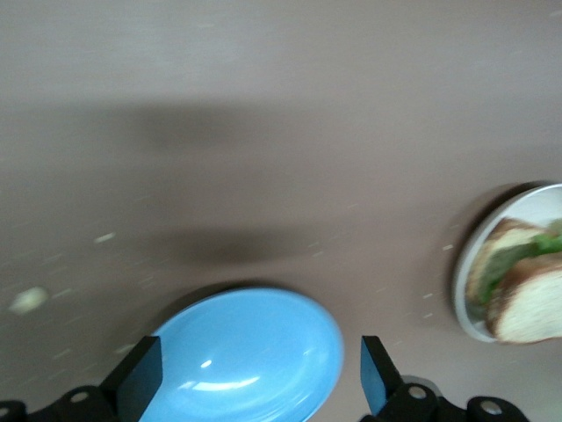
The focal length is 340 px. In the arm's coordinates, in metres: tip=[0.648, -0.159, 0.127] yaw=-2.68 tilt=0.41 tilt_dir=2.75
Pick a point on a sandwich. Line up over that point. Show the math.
Sandwich: at (527, 287)
Where the gripper would land: (224, 228)
Offset right in the image: about 0.279 m
Offset up in the image: about -0.076 m
Image right, in the arm's axes = (cos(yaw), sin(yaw)) = (cos(-2.68), sin(-2.68)) = (-0.895, -0.445)
Image up, in the arm's axes = (-sin(yaw), cos(yaw)) = (0.445, -0.895)
Move = offset right * image right + offset up * image up = 0.279 * (-0.895, -0.445) + (-0.076) * (0.445, -0.895) = (-0.284, -0.056) m
New position = tip + move = (0.648, -0.159) + (-0.284, -0.056) = (0.364, -0.215) m
Distance to move = sqrt((-0.284)^2 + (-0.056)^2) = 0.289 m
Lined up before the move (within 0.02 m)? 0.289 >= 0.02, so no
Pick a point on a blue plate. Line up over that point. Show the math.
Blue plate: at (250, 352)
Where the gripper would land: (224, 228)
Offset right in the image: about 0.013 m
Offset up in the image: about -0.133 m
Image right, in the arm's axes = (cos(yaw), sin(yaw)) = (cos(-2.68), sin(-2.68)) = (-0.895, -0.445)
Image up, in the arm's axes = (-sin(yaw), cos(yaw)) = (0.445, -0.895)
Move = offset right * image right + offset up * image up = 0.013 * (-0.895, -0.445) + (-0.133) * (0.445, -0.895) = (-0.071, 0.113) m
New position = tip + move = (0.648, -0.159) + (-0.071, 0.113) = (0.577, -0.046) m
Distance to move = sqrt((-0.071)^2 + 0.113^2) = 0.133 m
Lined up before the move (within 0.02 m)? 0.133 >= 0.02, so no
